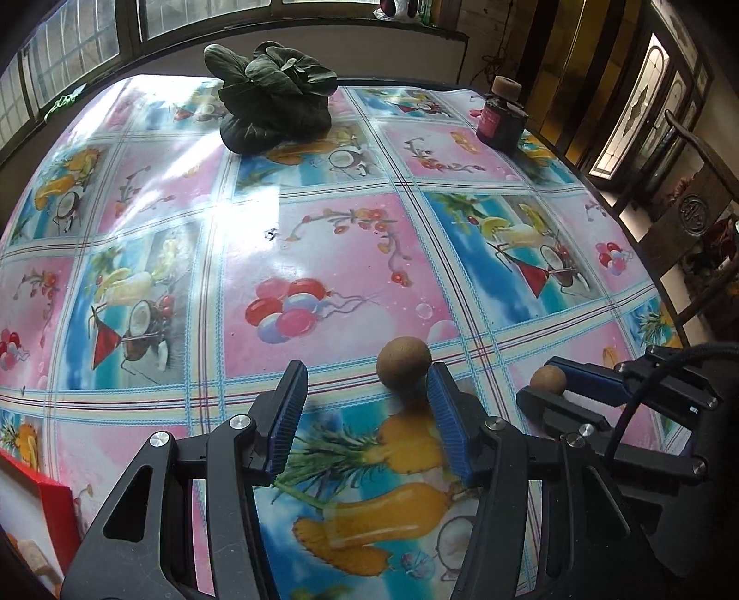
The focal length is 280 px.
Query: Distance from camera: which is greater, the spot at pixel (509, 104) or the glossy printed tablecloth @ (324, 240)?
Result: The spot at pixel (509, 104).
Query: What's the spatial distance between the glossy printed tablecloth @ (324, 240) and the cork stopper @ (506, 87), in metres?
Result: 0.282 metres.
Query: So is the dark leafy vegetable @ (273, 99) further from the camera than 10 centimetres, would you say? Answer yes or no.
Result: Yes.
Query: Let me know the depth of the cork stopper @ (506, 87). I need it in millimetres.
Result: 226 millimetres.
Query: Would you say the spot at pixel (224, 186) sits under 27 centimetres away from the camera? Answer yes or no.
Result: Yes.
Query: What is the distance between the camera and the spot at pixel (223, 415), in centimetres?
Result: 11.8 centimetres.
